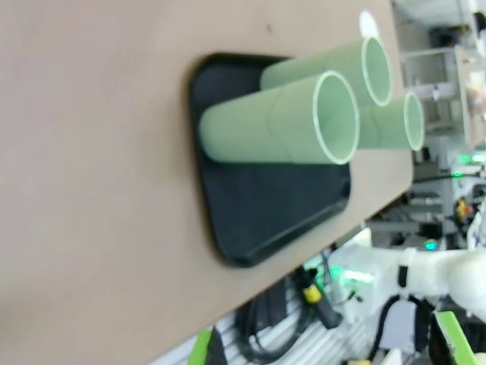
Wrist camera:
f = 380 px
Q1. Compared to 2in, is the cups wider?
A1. Yes

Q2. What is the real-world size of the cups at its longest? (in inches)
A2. 6.9in

